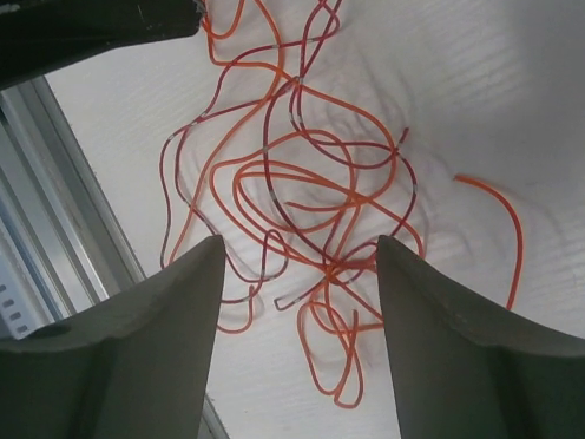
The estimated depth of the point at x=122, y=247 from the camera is 27.8 cm.
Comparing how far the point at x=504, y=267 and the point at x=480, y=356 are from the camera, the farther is the point at x=504, y=267.
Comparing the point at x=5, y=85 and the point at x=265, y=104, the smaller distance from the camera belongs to the point at x=5, y=85.
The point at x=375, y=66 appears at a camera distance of 17.8 cm.
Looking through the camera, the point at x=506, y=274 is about 17.9 cm away.
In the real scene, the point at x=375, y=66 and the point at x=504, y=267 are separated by 9.3 cm, point to point.
